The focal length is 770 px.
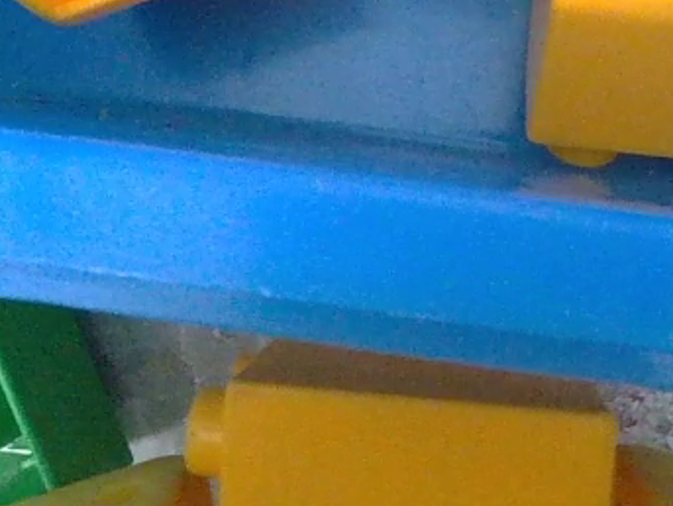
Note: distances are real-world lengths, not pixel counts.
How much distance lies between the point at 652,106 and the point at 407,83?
0.110 feet

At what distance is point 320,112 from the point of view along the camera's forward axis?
10.1cm

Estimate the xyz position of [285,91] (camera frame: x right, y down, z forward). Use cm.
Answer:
(-0.7, -2.2, 10.2)

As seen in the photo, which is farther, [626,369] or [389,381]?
[389,381]

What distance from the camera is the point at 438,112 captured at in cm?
10.0

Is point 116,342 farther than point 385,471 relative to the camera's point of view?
Yes

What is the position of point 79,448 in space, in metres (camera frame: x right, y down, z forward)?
(-0.031, 0.024, 0.099)

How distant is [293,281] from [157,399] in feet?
0.219

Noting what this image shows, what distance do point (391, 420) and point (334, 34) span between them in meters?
0.054

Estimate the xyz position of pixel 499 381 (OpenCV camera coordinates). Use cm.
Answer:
(1.6, 1.2, 7.4)

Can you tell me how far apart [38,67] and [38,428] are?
4.7 centimetres

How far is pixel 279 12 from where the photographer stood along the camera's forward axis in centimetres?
10.1

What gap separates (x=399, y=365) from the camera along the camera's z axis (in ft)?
0.252

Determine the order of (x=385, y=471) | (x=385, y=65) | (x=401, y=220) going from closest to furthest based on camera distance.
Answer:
(x=401, y=220)
(x=385, y=471)
(x=385, y=65)

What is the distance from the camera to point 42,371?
0.316 ft

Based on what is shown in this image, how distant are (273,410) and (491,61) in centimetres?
5.4

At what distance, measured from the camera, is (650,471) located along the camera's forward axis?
3.19 inches

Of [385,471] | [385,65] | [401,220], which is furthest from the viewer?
[385,65]

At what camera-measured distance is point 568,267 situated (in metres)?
0.049

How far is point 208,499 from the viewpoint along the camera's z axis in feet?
0.313

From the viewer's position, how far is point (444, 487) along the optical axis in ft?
0.230

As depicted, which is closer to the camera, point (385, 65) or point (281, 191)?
point (281, 191)

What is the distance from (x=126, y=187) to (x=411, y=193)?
0.063ft
